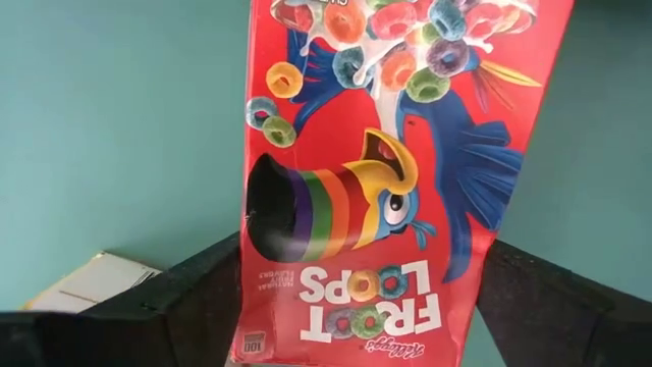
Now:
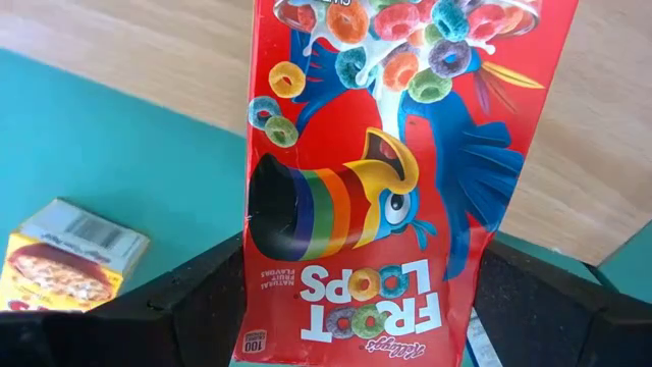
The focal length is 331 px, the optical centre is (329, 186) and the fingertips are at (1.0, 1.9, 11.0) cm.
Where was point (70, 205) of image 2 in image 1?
[120, 258]
